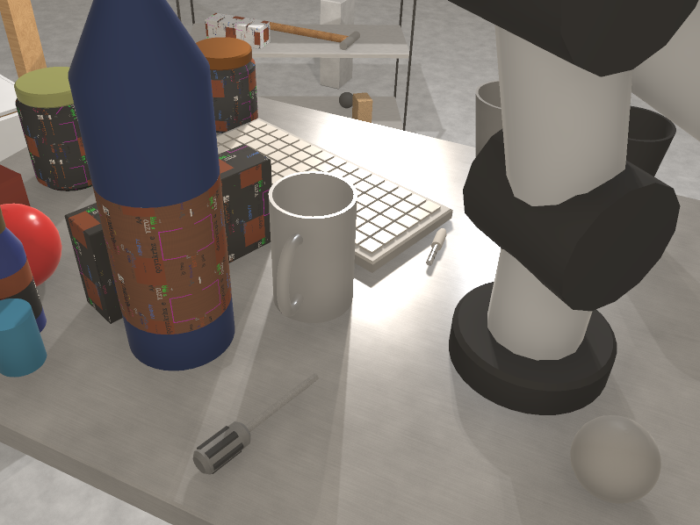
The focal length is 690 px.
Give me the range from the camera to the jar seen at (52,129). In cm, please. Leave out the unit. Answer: 70.5
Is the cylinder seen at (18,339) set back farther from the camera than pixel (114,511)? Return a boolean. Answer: False
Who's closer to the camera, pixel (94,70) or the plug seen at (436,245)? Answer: pixel (94,70)
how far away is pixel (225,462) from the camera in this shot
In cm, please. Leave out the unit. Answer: 47.7
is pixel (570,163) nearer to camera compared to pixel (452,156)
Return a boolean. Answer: True
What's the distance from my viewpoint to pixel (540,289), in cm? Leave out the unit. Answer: 48.8
